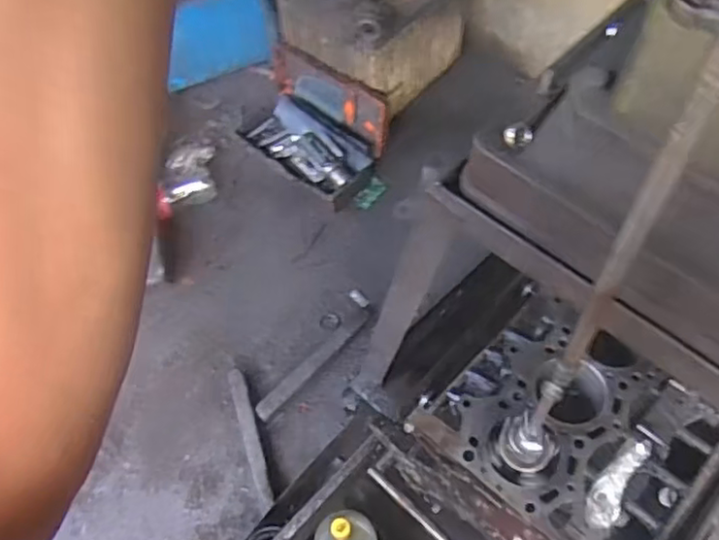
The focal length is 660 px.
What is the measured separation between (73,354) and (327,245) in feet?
4.831

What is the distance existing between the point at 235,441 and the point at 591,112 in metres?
1.046

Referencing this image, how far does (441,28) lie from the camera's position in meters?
1.696

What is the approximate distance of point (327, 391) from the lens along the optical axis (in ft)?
4.676

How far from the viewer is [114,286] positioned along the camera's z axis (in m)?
0.166

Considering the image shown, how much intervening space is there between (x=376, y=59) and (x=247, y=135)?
408 mm

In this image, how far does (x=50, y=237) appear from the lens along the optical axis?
14.6 cm

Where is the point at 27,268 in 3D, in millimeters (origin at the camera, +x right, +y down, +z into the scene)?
(-71, 0, 144)

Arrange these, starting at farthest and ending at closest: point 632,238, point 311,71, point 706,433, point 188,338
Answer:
point 311,71, point 188,338, point 706,433, point 632,238

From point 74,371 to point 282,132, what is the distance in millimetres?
1645

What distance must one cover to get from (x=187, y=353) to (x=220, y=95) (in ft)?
2.602

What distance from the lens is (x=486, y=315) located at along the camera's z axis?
131.1 centimetres

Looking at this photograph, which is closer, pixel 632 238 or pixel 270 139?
pixel 632 238

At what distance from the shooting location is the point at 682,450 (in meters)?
1.127

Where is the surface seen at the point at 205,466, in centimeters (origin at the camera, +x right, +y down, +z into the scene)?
(-31.8, 40.6, 137.1)

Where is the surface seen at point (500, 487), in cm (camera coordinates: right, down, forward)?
(17.2, 26.5, 80.1)

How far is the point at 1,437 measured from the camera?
0.513 feet

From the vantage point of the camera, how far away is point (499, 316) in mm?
1291

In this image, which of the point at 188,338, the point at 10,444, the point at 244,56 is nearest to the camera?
the point at 10,444

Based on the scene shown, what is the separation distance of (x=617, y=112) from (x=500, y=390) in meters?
0.440

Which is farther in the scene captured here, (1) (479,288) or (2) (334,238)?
(2) (334,238)

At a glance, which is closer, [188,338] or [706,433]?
[706,433]

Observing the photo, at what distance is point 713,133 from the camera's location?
0.514 metres
